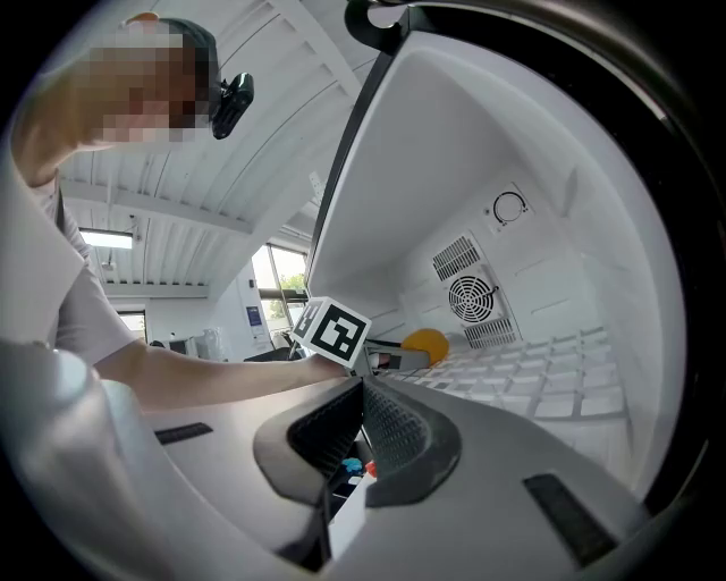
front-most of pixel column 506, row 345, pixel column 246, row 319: Pixel column 506, row 345
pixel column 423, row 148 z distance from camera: 11.5 cm
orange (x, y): column 425, row 344
